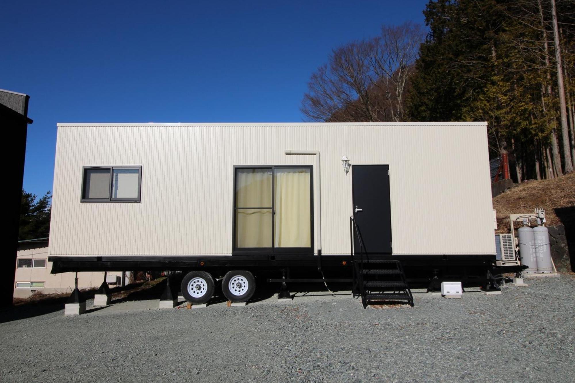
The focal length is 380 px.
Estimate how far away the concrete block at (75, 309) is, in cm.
622.3
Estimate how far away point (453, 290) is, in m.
6.172
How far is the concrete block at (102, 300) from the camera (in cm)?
692.2
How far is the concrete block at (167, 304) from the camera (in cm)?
626.6
